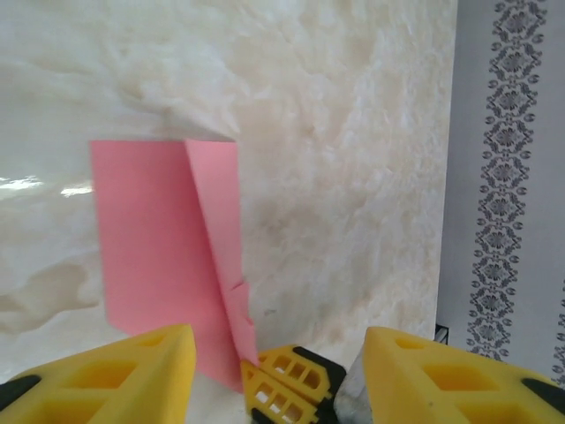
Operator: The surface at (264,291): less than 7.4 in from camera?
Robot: No
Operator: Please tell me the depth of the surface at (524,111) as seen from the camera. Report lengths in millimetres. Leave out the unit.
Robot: 552
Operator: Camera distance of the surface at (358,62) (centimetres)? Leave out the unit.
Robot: 33.8
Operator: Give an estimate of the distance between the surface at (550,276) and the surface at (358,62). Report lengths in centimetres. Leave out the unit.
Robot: 49.3
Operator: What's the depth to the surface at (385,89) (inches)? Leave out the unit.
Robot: 15.2
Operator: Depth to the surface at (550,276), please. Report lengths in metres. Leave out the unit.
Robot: 0.558
